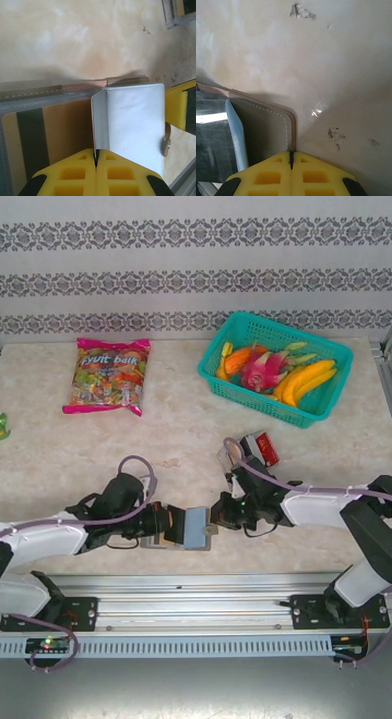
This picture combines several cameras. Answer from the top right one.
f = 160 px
Exercise: find the lateral displacement from the fingertips to the gray stitched cover @ 265,127. Use cm. -> left 1.7 cm
Tell me the along-axis distance from the gripper's tips to the gray stitched cover @ 265,127. Use cm. -> 1.3 cm
